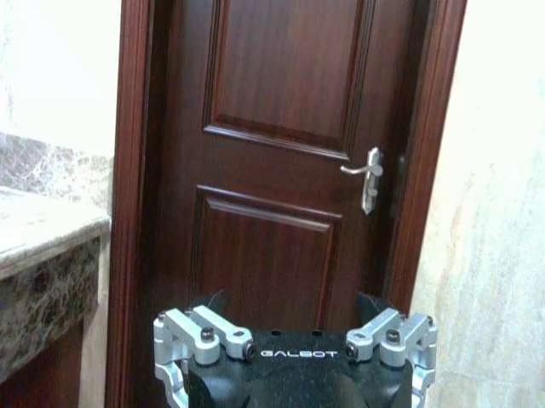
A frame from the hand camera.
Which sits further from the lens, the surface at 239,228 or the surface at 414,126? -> the surface at 239,228
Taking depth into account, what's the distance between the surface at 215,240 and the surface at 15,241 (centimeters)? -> around 47.1cm
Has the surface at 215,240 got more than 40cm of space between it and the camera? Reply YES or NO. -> YES
